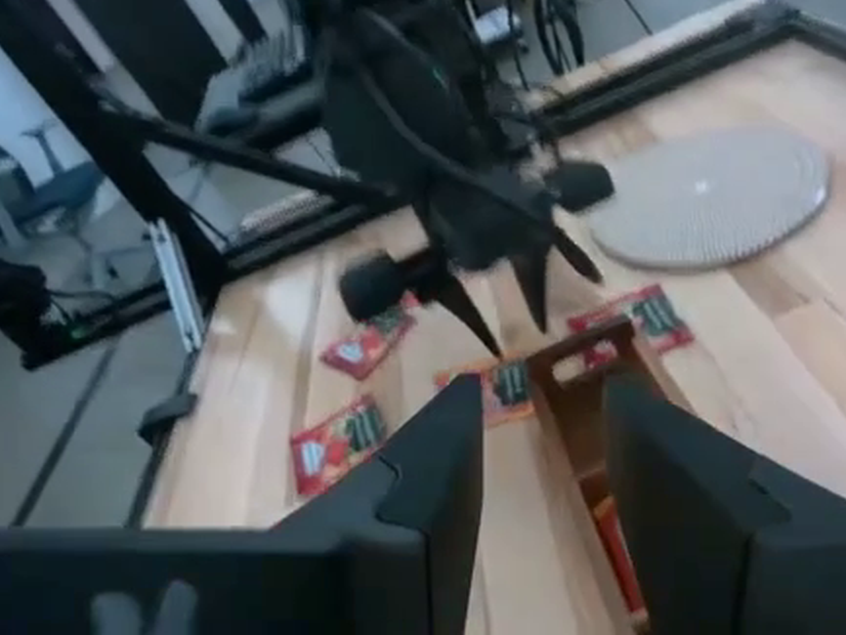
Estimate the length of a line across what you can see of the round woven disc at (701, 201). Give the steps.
Actual size ≈ 19.1 cm
Opposite edges: (589, 223), (828, 177)
Apparent size = √((828 − 589)² + (223 − 177)²) = 243 px
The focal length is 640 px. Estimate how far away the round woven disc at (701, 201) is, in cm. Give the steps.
Depth = focal length × actual size ÷ apparent size = 640 × 19.1 ÷ 243 = 50.3 cm
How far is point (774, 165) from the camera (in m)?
0.52
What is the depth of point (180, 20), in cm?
370.8
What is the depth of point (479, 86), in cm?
65.7
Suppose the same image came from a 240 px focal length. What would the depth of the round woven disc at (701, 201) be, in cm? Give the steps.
Depth = focal length × actual size ÷ apparent size = 240 × 19.1 ÷ 243 = 18.9 cm
